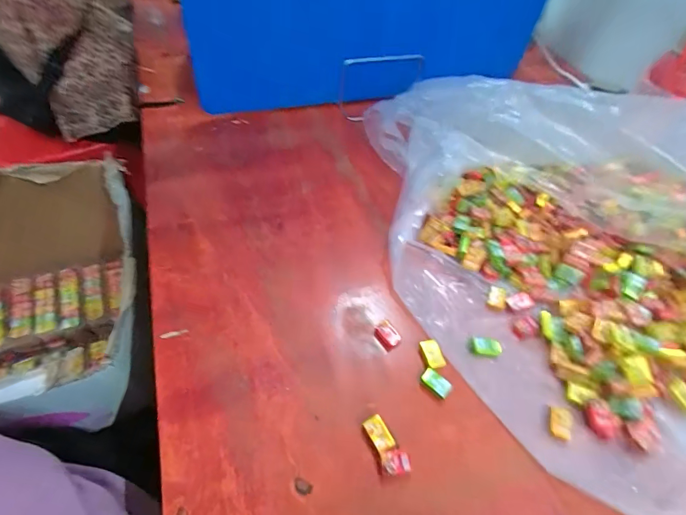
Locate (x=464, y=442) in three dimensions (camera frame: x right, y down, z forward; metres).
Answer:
(0.105, 0.160, 0.324)

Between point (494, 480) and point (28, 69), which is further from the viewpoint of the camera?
point (28, 69)

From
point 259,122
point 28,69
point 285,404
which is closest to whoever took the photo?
point 285,404

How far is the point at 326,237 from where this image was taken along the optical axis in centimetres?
45.8

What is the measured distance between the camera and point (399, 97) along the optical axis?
0.451 meters

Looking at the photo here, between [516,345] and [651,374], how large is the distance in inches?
4.75

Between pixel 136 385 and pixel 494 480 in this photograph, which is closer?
pixel 494 480

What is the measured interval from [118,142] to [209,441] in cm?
75.3

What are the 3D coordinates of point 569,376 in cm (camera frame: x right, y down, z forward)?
(22.0, 11.5, 36.5)

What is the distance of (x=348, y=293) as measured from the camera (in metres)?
0.405

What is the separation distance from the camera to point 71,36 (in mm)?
667

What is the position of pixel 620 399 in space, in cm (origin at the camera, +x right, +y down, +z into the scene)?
(25.8, 13.2, 34.8)

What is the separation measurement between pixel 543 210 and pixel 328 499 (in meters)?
0.432

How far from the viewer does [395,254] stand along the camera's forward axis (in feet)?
1.459

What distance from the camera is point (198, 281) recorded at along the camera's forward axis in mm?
396

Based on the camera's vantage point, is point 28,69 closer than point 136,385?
No

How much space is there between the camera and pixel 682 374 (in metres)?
0.363

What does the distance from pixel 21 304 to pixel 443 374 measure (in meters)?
0.719

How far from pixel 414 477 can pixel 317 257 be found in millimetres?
240

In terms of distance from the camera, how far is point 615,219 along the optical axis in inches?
17.76

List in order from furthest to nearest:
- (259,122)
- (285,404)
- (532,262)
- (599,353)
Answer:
(259,122)
(532,262)
(599,353)
(285,404)

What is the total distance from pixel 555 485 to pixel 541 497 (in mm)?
16

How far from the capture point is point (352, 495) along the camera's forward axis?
11.42 inches
